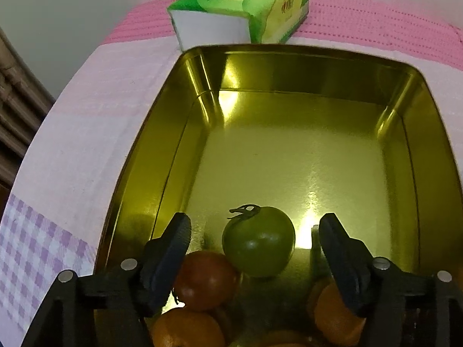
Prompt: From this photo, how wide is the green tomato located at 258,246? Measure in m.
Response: Roughly 0.036 m.

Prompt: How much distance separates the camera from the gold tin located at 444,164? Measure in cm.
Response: Roughly 10.3 cm.

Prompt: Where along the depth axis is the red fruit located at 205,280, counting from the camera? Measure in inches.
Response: Roughly 3.9 in.

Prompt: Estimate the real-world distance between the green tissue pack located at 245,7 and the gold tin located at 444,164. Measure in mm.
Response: Roughly 177 mm.

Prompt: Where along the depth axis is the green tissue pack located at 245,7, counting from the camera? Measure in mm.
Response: Roughly 159 mm.

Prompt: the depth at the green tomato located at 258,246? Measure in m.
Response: Roughly 0.103 m.

